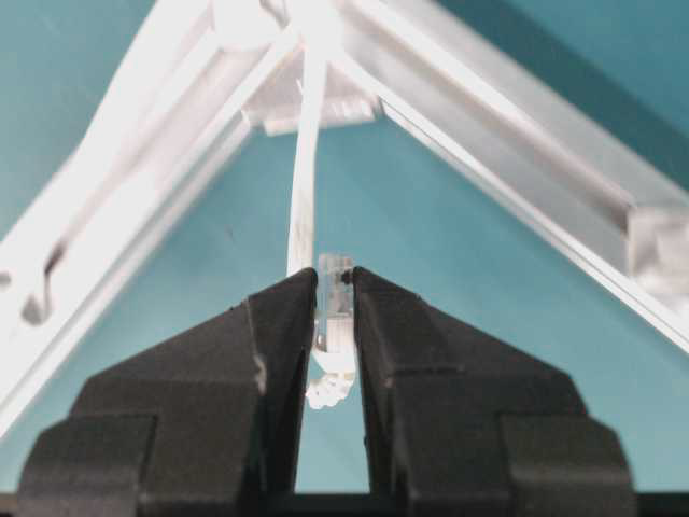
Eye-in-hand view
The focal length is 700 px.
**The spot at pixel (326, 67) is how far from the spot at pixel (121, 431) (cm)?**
15.9

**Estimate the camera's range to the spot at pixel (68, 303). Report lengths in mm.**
216

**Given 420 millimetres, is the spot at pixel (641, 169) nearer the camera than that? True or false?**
True.

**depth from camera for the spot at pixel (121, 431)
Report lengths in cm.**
7.2

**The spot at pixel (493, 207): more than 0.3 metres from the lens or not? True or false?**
False.

